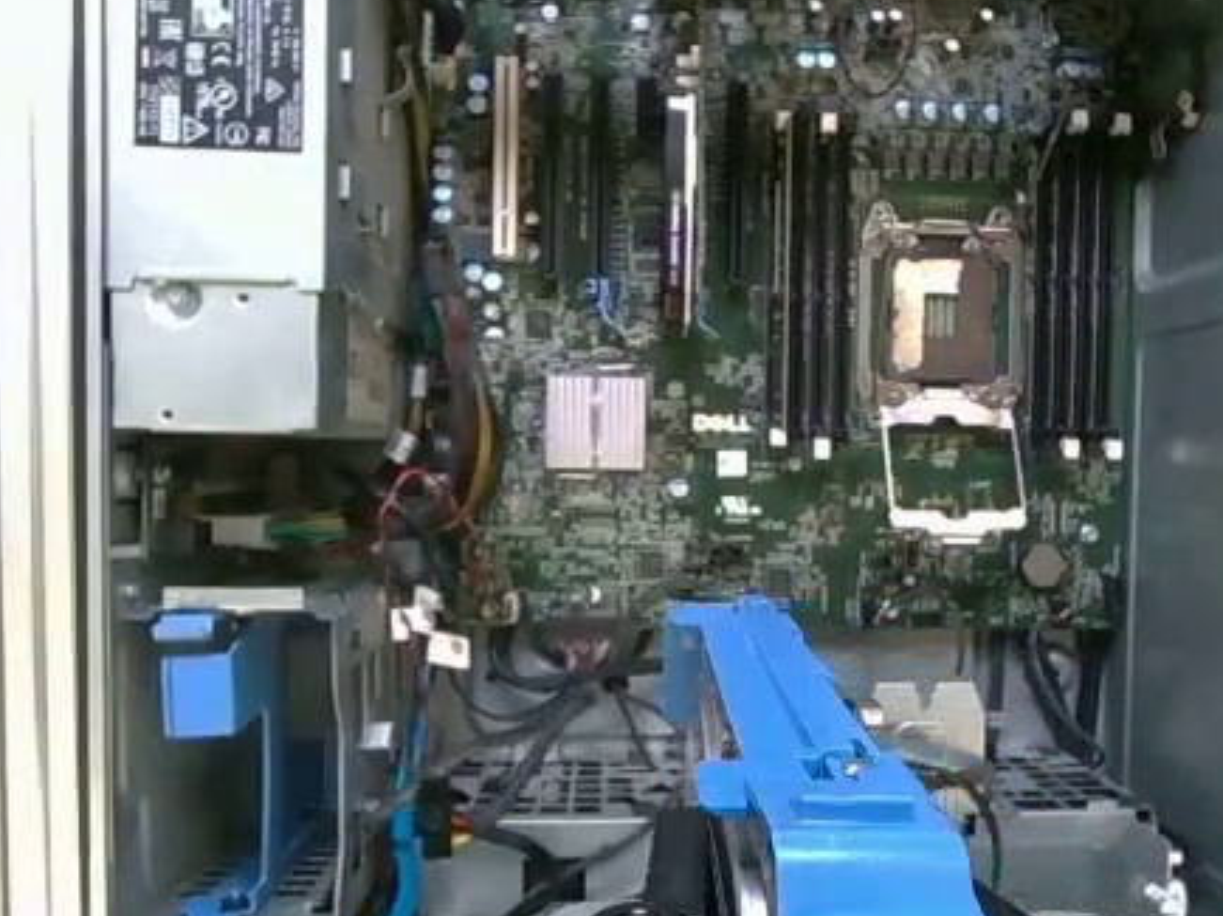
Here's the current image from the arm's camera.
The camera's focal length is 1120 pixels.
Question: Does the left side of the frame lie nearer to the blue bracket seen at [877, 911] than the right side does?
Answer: no

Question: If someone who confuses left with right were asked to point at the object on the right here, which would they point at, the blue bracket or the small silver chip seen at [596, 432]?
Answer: the small silver chip

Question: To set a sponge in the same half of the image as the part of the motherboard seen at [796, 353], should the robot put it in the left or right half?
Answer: right

